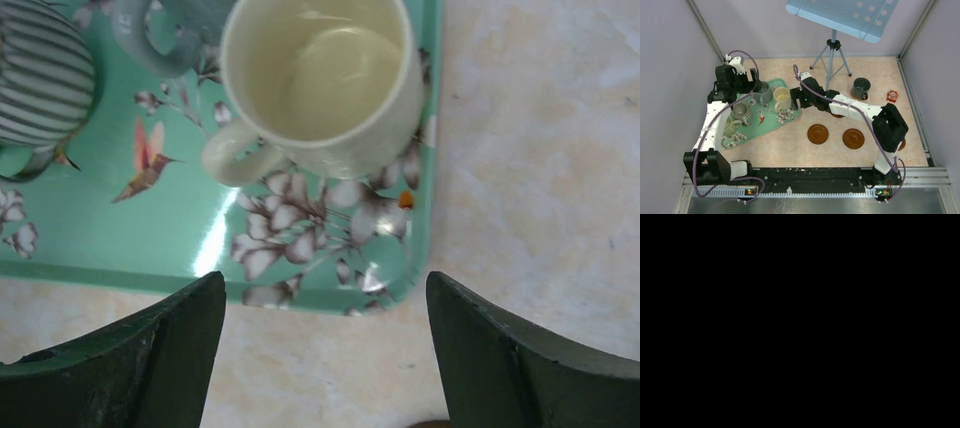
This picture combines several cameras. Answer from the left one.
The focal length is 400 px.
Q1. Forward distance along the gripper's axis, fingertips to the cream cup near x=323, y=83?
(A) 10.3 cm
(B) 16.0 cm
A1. B

